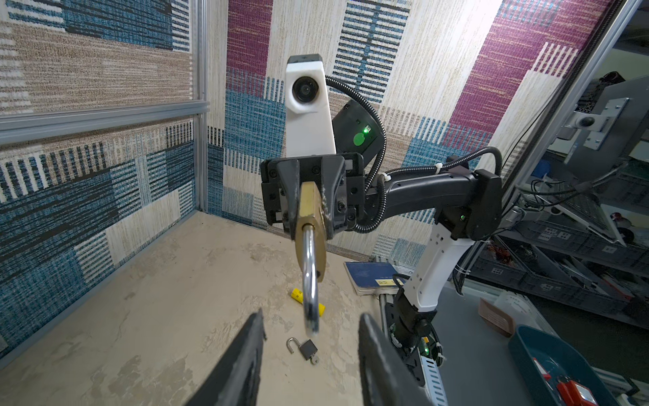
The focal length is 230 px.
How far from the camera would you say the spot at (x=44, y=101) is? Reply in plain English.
The spot at (x=44, y=101) sits about 391 mm away.
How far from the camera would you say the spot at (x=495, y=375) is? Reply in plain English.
The spot at (x=495, y=375) sits about 573 mm away.
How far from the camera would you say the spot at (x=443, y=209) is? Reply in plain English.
The spot at (x=443, y=209) sits about 440 mm away.
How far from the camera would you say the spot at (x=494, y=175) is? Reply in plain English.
The spot at (x=494, y=175) sits about 361 mm away.
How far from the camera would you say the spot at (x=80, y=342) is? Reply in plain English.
The spot at (x=80, y=342) sits about 449 mm away.
